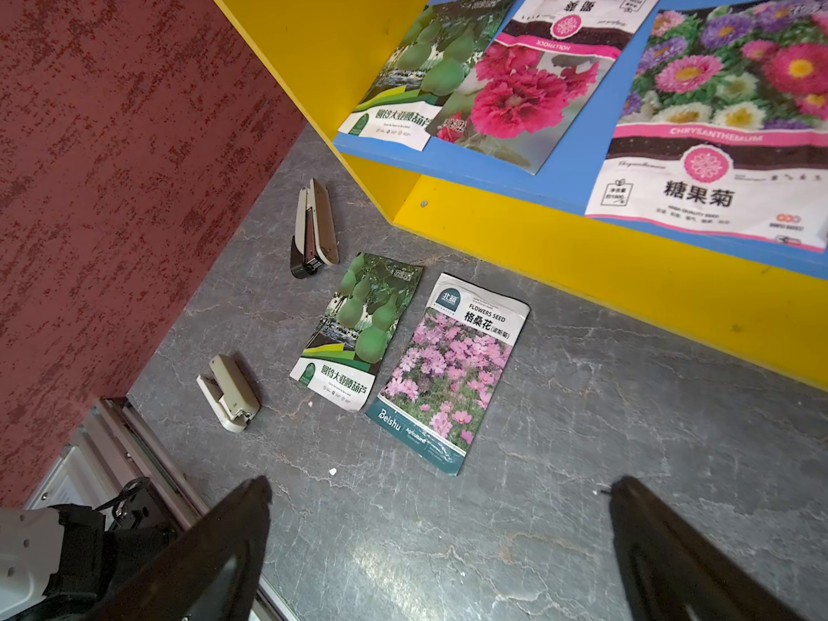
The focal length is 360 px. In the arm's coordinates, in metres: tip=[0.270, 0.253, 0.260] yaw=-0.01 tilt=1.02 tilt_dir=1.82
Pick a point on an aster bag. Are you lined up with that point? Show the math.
Aster bag: at (729, 146)
Where the gripper would land if it went straight down: (550, 507)
Error right in the image ≈ 0.143 m
Error up in the image ≈ 0.172 m
Image right, in the arm's axes = (cos(yaw), sin(yaw)) = (cos(-0.01), sin(-0.01)) = (1.000, -0.010)
Image up, in the arm's axes = (-sin(yaw), cos(yaw)) = (0.010, 1.000)
Move = error right · image right + error up · image up = 0.143 · (1.000, -0.010) + 0.172 · (0.010, 1.000) = (0.145, 0.171) m
New position = tip + move = (0.270, 0.253) + (0.145, 0.171) = (0.415, 0.424) m
Distance to move = √(0.145² + 0.171²) = 0.224 m
Lined up (within 0.02 m)? 0.224 ≥ 0.02, so no
